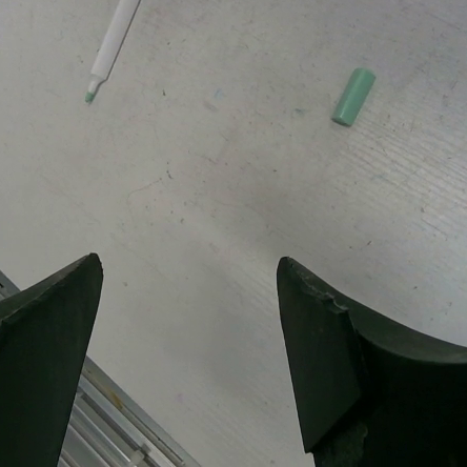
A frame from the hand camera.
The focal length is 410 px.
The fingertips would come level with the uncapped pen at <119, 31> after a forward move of 0.21m.
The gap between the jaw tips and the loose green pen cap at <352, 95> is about 0.15m.
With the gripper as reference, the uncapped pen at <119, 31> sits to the left.
